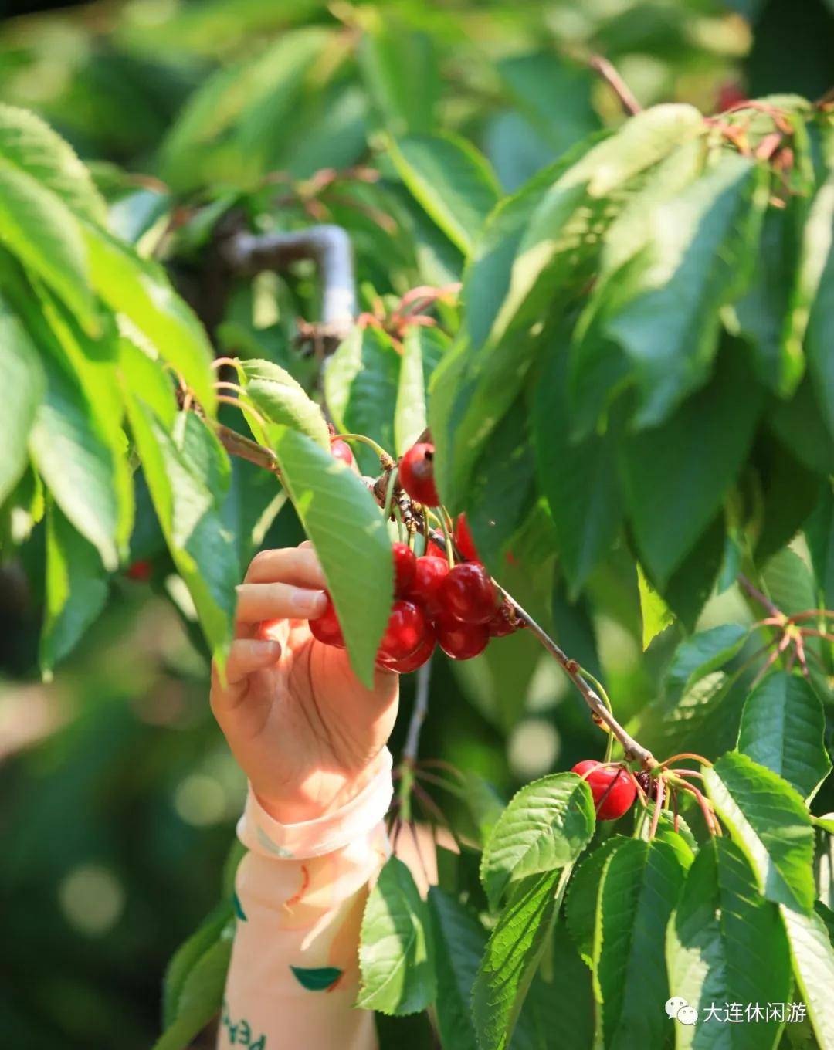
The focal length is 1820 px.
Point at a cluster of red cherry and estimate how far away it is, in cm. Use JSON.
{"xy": [430, 589], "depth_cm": 69.6}
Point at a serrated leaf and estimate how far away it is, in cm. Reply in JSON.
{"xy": [341, 540], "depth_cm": 62.8}
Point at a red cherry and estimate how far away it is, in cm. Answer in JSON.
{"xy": [608, 787], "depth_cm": 74.0}
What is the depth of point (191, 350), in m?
0.574
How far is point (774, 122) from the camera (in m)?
0.635
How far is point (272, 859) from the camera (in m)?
0.843
